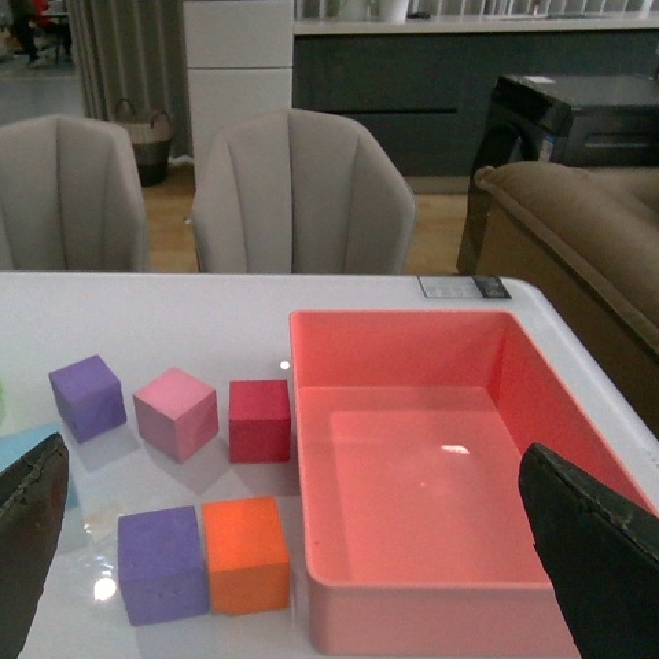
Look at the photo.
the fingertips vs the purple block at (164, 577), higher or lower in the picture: higher
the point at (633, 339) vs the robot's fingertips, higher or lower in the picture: higher
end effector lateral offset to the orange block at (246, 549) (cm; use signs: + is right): -1.1
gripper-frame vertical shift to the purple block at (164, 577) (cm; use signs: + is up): -27.6
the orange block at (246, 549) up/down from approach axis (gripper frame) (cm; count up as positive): -27.3
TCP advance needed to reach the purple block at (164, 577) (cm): 17.5
